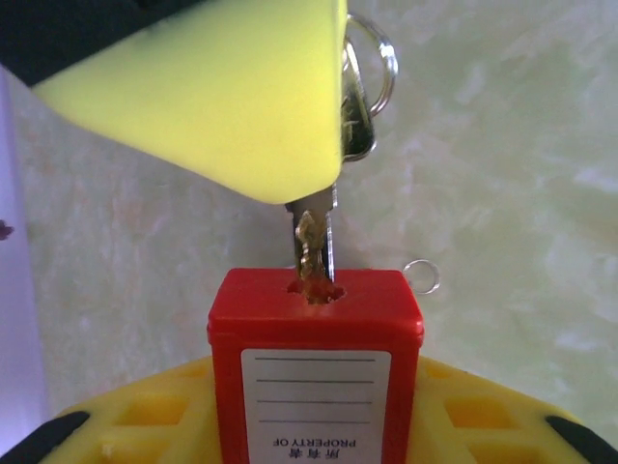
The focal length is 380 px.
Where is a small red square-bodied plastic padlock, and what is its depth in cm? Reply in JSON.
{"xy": [314, 379], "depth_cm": 6.7}
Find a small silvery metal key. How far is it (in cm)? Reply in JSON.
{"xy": [312, 210], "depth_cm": 6.9}
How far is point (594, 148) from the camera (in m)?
0.20
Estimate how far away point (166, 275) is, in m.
0.38
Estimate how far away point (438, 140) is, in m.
0.24
